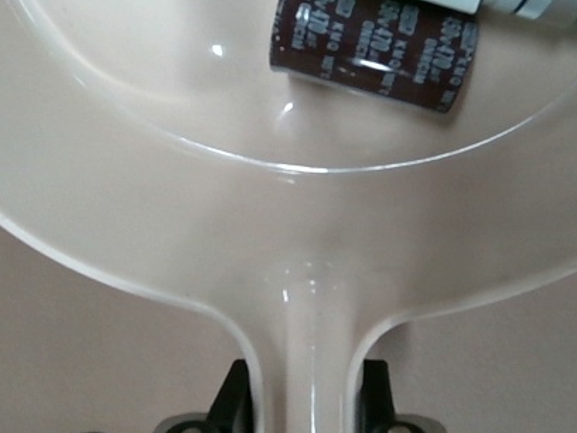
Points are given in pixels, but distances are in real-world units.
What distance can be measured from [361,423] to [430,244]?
0.182 ft

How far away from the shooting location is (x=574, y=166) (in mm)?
150

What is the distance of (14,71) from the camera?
0.162 metres

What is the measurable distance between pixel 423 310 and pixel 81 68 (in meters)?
0.129

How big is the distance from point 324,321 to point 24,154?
92mm

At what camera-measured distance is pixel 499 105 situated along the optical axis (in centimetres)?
17.1

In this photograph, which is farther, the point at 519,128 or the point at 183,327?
the point at 183,327

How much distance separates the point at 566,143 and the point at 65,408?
9.54 inches

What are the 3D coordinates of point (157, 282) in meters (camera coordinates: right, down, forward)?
(-0.034, 0.017, 0.147)

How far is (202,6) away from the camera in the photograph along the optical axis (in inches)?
7.01

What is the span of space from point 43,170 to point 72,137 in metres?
0.017

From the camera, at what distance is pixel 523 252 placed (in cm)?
14.1

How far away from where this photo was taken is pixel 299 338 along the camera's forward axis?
151 mm

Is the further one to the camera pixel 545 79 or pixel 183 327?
pixel 183 327

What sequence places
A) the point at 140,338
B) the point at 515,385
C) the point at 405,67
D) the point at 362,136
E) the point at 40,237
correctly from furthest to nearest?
the point at 140,338, the point at 515,385, the point at 362,136, the point at 405,67, the point at 40,237

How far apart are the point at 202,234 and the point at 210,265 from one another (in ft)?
0.040

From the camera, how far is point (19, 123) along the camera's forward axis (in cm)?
15.5

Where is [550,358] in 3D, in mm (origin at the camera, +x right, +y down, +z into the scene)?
(104, 56, 208)

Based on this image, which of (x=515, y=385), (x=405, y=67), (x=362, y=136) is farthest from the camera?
(x=515, y=385)

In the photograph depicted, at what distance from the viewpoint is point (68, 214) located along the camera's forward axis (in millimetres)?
150

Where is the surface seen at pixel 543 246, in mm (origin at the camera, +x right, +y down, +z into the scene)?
(67, 8, 138)

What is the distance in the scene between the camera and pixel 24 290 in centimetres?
23.9
